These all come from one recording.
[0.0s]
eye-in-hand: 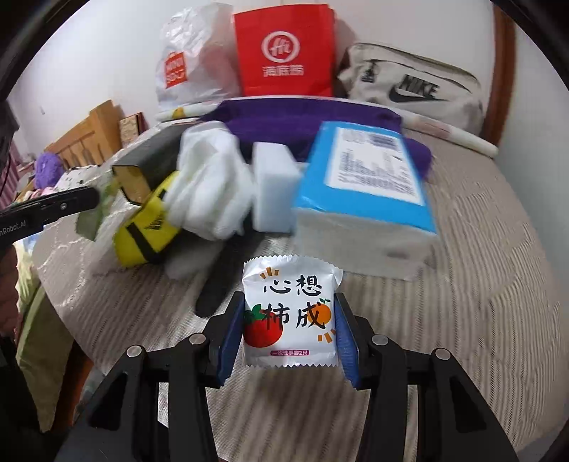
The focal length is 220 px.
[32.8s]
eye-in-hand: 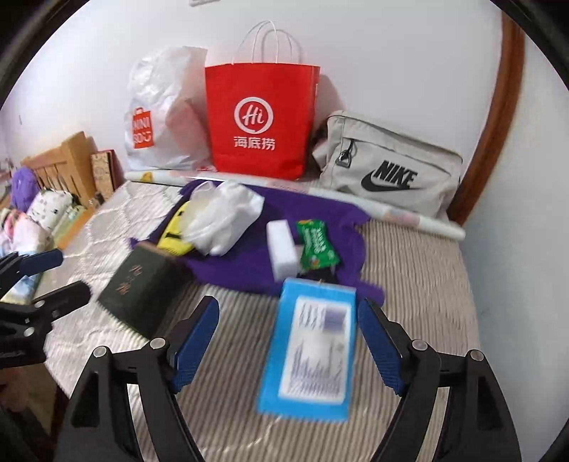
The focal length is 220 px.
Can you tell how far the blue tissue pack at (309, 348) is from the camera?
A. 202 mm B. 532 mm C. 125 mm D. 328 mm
A
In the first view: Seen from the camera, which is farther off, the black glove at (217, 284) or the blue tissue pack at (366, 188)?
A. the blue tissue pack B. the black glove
B
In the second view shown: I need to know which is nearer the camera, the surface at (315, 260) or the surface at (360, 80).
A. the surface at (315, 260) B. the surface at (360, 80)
A
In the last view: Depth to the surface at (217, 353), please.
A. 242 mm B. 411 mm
A
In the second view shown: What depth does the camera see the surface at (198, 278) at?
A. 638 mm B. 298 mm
B
